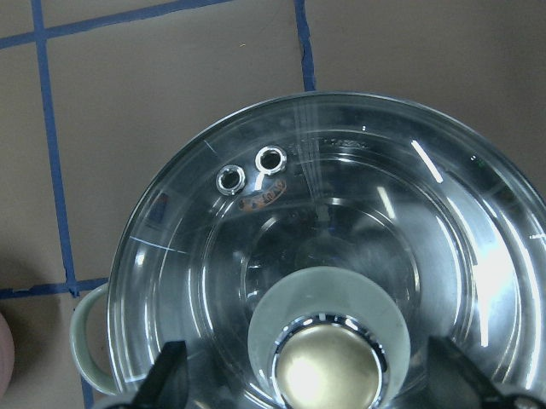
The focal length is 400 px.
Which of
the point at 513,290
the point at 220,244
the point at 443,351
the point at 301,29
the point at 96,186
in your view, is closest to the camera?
the point at 443,351

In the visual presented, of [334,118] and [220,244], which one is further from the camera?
[220,244]

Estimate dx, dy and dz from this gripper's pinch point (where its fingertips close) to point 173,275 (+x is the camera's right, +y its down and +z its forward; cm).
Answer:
(-7.4, -1.4, 8.2)

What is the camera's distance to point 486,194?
20.4 centimetres

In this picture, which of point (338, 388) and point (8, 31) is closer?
point (338, 388)

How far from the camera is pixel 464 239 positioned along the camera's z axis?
0.755ft

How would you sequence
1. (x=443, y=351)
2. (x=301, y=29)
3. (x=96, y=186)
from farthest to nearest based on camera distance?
(x=96, y=186), (x=301, y=29), (x=443, y=351)

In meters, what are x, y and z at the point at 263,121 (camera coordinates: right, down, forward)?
(-0.006, -0.045, 0.213)

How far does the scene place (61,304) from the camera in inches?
14.52

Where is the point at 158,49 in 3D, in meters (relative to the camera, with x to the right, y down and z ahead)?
(-0.104, -0.139, 0.355)

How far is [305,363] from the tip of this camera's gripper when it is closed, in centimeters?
1.5

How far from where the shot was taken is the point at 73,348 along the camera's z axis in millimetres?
239

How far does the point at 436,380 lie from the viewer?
136 millimetres

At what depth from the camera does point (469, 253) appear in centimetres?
23.0

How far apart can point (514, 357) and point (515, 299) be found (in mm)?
31

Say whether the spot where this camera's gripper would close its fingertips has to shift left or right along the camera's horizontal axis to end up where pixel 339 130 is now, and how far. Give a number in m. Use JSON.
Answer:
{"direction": "right", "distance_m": 0.023}

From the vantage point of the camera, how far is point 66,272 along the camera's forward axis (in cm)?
36.8

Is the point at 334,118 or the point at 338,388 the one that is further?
the point at 334,118

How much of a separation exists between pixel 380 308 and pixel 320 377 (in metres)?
0.039

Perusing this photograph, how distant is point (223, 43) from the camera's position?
1.138 feet

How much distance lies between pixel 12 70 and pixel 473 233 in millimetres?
417

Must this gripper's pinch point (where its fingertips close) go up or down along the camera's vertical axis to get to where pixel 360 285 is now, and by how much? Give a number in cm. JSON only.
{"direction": "up", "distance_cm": 2.3}

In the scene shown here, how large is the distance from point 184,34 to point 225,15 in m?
0.040

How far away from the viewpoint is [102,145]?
363 mm

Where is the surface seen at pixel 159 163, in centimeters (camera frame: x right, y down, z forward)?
(-10.4, -3.7, 35.6)

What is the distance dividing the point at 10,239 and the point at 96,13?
22.8 cm

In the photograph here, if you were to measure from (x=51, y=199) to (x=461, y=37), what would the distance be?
15.20 inches
